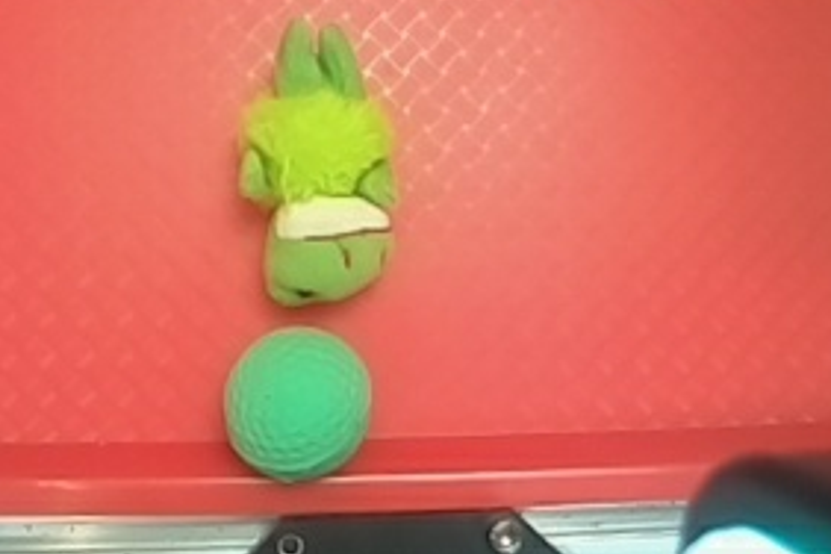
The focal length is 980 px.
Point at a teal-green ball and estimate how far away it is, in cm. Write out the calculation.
Pixel: (299, 399)
Edges: (297, 328), (297, 481)
Apparent span = 481 - 328 = 153 px
Actual span ≈ 4.0 cm
Distance = focal length × actual span / apparent span = 980 × 4.0 / 153 = 25.6 cm
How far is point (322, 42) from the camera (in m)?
0.264
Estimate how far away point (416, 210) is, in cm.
28.9
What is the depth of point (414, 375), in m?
0.284
